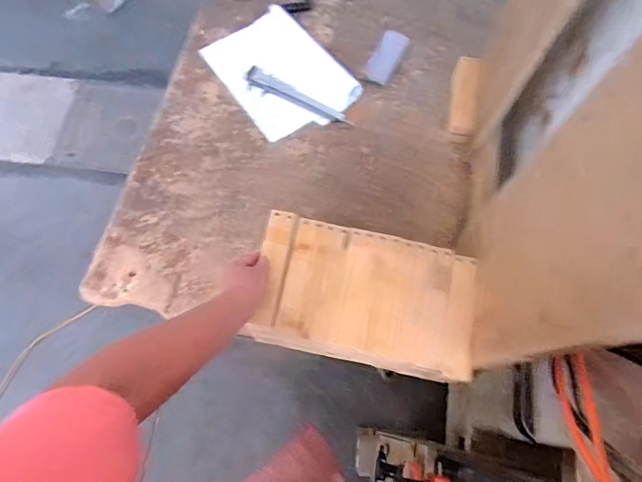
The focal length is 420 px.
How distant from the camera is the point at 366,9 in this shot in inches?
40.12

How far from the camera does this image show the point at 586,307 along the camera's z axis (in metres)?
0.36

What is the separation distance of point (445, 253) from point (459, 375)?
179 mm

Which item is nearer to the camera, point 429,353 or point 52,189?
point 429,353

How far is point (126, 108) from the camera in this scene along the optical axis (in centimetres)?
165.5

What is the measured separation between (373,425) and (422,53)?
40.15 inches

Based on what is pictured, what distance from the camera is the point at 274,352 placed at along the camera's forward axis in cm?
132.3

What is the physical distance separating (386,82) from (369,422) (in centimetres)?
93.3

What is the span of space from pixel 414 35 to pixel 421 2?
2.89 inches

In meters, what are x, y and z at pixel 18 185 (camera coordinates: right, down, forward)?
(-1.152, -0.213, 1.620)

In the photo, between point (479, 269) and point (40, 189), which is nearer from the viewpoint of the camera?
point (479, 269)

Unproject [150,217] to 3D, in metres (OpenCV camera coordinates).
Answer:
(-0.325, -0.045, 0.806)

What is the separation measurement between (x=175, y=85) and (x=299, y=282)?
1.983 feet

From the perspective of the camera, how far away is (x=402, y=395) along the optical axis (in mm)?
1220

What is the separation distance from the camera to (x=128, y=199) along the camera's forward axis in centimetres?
83.3

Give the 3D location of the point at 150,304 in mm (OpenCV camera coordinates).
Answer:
(-302, 113, 747)

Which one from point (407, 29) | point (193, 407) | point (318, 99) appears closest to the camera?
point (318, 99)

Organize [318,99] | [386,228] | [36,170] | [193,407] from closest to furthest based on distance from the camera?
[386,228] → [318,99] → [193,407] → [36,170]

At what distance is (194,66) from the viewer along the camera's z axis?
0.96m

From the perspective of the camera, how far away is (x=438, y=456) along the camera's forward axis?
32.64 inches

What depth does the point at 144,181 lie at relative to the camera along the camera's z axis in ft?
2.78

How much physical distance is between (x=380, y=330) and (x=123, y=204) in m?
0.56

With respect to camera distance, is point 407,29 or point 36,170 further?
point 36,170
